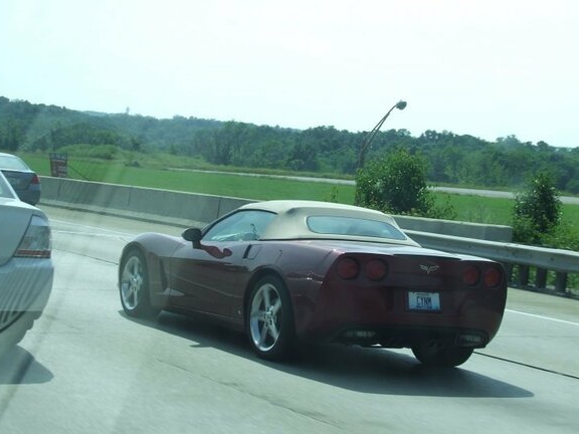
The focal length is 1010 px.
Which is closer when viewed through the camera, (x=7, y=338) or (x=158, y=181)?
(x=7, y=338)

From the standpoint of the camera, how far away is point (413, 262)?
7701 mm

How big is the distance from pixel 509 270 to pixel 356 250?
9.85m

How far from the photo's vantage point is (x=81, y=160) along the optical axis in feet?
175

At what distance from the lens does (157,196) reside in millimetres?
27072

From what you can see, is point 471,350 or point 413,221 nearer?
point 471,350

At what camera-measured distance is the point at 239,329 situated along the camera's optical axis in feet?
27.6

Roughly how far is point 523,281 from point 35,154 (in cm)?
4216

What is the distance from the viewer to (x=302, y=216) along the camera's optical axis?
28.2 feet

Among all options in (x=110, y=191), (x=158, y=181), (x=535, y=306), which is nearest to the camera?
(x=535, y=306)

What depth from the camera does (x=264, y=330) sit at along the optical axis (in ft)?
26.6

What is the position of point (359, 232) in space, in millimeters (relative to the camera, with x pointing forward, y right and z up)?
(8668, 598, -133)

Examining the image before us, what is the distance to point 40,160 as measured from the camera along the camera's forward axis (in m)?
55.9

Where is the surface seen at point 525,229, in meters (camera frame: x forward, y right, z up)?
(22.89, 5.34, -0.28)

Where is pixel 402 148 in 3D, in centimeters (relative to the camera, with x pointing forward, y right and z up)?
(3034, 339, 206)

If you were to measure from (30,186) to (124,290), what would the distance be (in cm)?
1358

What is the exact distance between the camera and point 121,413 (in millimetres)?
6136

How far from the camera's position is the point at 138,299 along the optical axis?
32.2ft

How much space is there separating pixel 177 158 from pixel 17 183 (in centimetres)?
5371

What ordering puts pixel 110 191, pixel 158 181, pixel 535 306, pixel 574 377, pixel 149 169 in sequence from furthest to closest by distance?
pixel 149 169 > pixel 158 181 > pixel 110 191 > pixel 535 306 > pixel 574 377

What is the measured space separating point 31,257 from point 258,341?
1.97 m

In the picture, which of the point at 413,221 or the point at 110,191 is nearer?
the point at 413,221

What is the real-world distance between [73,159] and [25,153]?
3111mm
